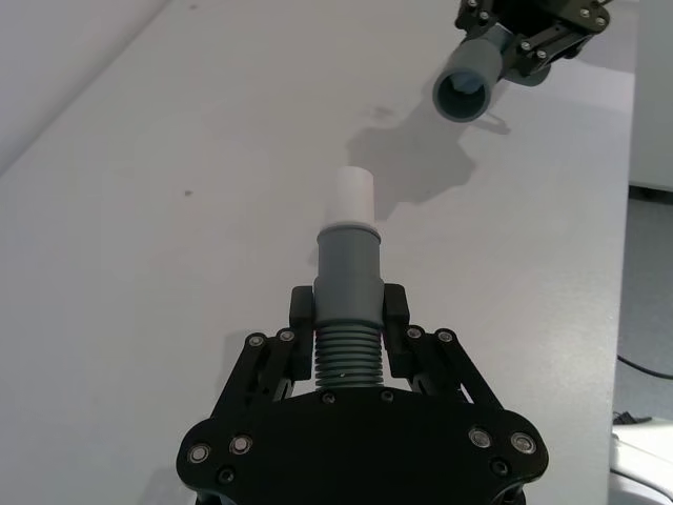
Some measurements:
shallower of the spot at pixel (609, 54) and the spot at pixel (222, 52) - the spot at pixel (609, 54)
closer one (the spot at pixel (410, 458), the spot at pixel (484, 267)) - the spot at pixel (410, 458)
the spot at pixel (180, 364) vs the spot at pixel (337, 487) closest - the spot at pixel (337, 487)
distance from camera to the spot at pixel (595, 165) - 35 centimetres
